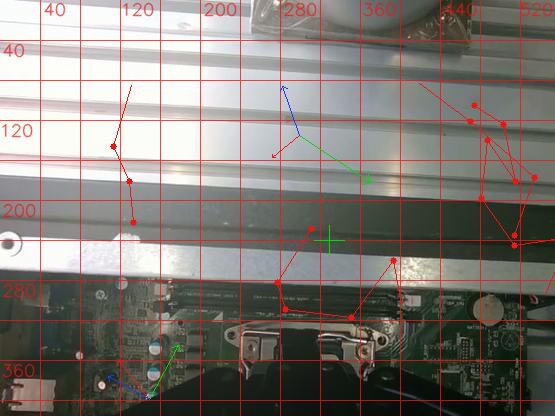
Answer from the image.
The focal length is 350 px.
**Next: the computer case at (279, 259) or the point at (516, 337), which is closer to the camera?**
The computer case at (279, 259)

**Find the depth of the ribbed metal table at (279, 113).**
25.0cm

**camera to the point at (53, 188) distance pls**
6.6cm

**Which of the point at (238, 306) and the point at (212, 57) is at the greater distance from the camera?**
The point at (212, 57)

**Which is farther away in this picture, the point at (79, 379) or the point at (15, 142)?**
The point at (15, 142)

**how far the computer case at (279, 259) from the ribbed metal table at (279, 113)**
19.9cm

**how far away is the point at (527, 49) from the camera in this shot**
25.9cm

